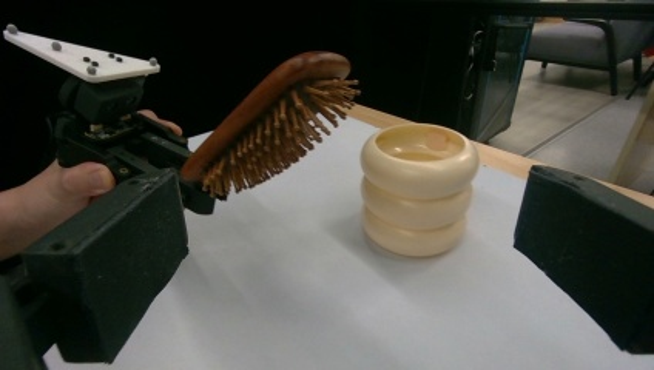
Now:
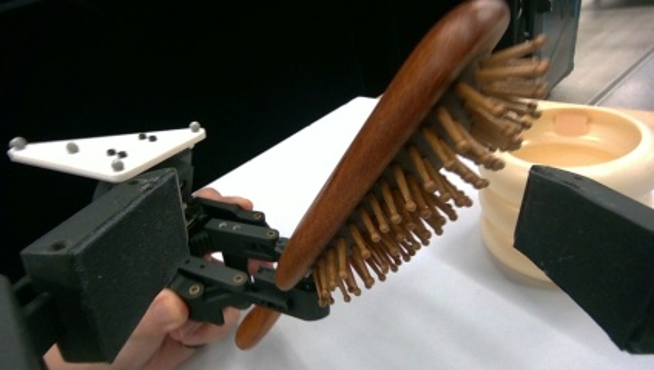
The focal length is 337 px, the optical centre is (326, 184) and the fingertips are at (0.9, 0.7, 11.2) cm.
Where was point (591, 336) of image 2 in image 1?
[417, 295]
